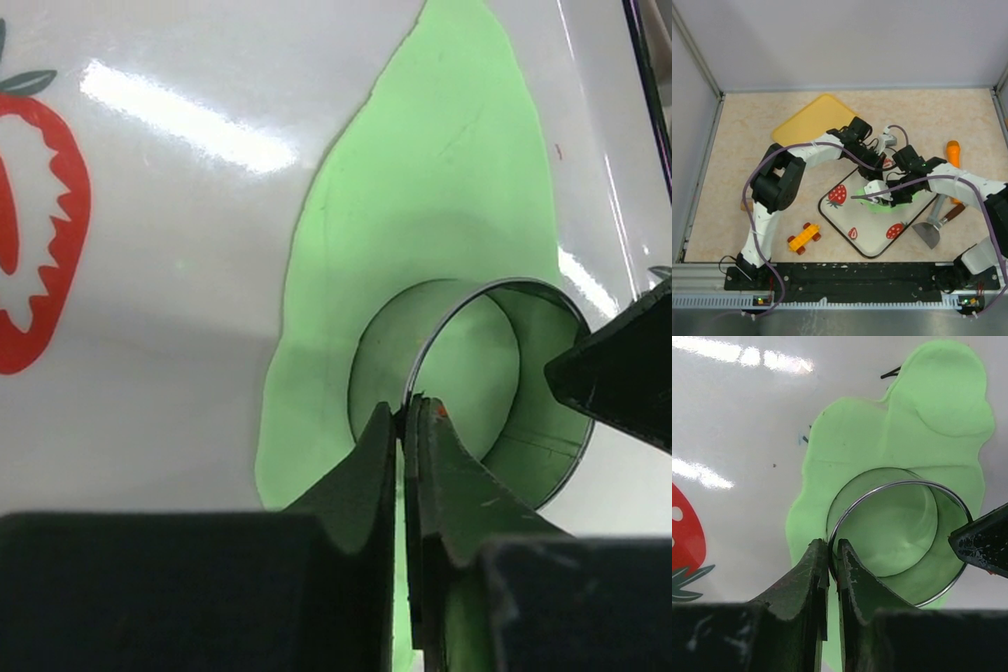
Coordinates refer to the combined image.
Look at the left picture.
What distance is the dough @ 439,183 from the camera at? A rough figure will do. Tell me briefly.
Along the camera's viewing axis, the dough @ 439,183 is 18 centimetres out.
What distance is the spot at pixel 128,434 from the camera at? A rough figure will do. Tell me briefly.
Along the camera's viewing axis, the spot at pixel 128,434 is 15 centimetres out.
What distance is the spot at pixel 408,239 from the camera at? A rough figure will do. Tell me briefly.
Along the camera's viewing axis, the spot at pixel 408,239 is 18 centimetres out.
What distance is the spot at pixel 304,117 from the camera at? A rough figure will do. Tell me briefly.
Along the camera's viewing axis, the spot at pixel 304,117 is 16 centimetres out.
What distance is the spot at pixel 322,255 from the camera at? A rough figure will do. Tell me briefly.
Along the camera's viewing axis, the spot at pixel 322,255 is 17 centimetres out.
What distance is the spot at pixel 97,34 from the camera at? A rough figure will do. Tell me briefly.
Along the camera's viewing axis, the spot at pixel 97,34 is 14 centimetres out.
